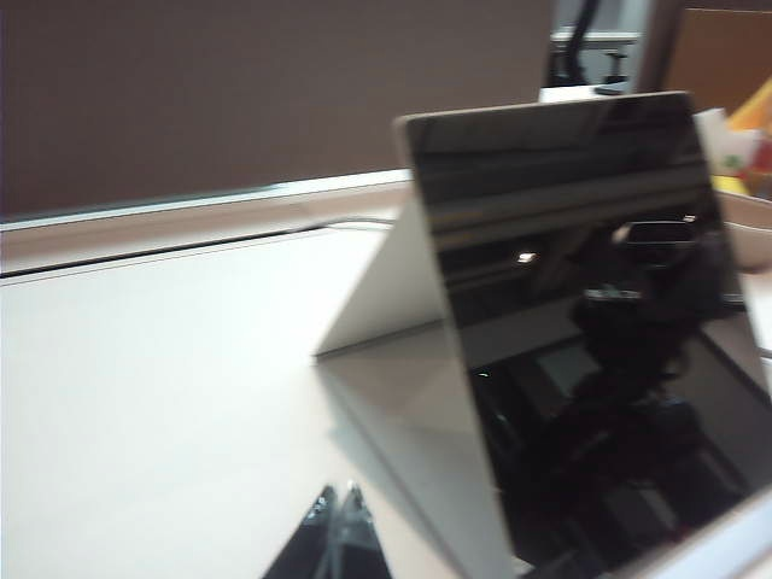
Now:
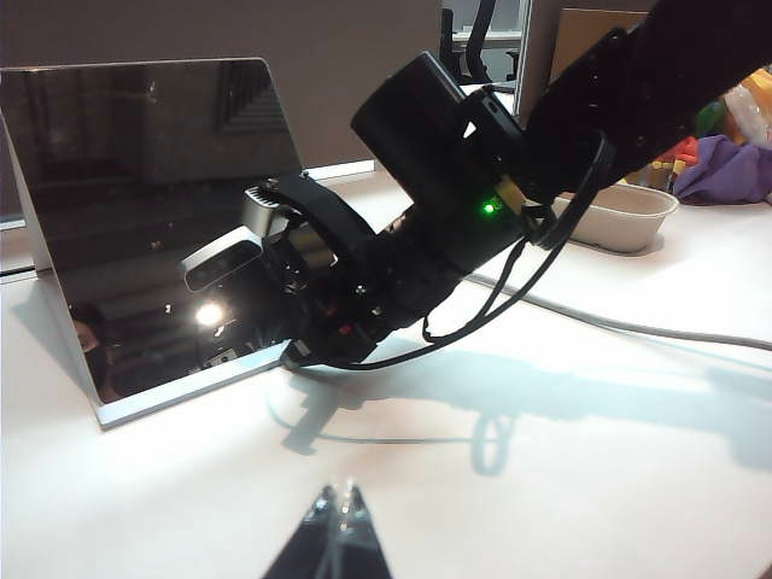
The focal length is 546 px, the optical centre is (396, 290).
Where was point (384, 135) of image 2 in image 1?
moved
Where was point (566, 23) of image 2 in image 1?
[687, 23]
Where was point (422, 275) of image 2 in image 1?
moved
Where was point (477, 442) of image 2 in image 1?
hidden
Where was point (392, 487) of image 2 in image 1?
hidden
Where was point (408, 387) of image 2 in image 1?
hidden
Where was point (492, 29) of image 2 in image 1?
[593, 29]
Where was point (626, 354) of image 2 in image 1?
hidden
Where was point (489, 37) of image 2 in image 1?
[585, 38]
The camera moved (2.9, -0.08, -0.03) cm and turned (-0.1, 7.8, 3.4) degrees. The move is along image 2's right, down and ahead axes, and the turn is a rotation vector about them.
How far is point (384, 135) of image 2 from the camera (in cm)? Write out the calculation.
Same point in image 1: it moved, so can't triangulate
Estimated depth ~ 28.8 cm
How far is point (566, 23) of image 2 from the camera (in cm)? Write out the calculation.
Same point in image 1: (687, 23)
Lens distortion: small
Corrected for the turn = (687, 23) rotated by (0.1, -7.8, -3.4) degrees = (583, 24)
Parallax in x = 583 - 566 = 17 px
Pixels from centre = 583 - 396 = 187 px
Depth = (focal length * move right - pixels from centre * move ahead) / parallax = (546 * 2.9 - 187 * (-0.03)) / 17 = (1583.4 - (-5.61)) / 17 = 1589.01 / 17 = 93.5 cm
